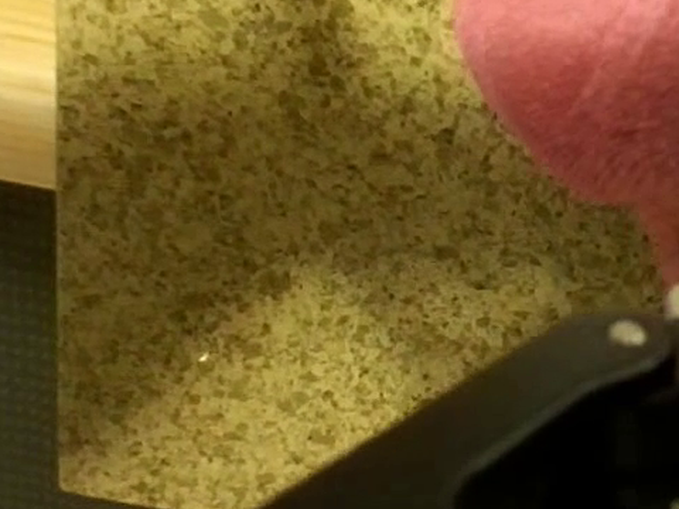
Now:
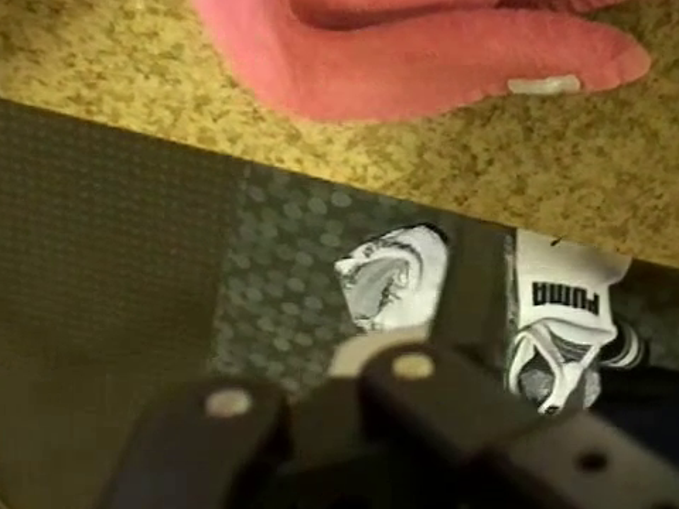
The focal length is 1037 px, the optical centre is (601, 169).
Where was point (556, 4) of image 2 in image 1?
hidden
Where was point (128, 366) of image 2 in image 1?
out of view
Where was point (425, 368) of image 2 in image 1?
on the gripper
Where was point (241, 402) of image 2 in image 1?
on the gripper
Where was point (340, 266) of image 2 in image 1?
out of view
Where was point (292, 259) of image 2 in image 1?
out of view
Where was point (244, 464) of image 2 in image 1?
on the gripper
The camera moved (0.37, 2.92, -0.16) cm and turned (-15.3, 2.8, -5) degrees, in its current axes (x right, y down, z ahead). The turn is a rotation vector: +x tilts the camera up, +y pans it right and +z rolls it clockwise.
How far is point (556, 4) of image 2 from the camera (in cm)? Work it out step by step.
Match in image 1: hidden, so can't triangulate
Estimated depth ≈ 42.3 cm
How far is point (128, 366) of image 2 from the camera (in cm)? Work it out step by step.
Match in image 1: out of view, so can't triangulate
Estimated depth ≈ 187.7 cm
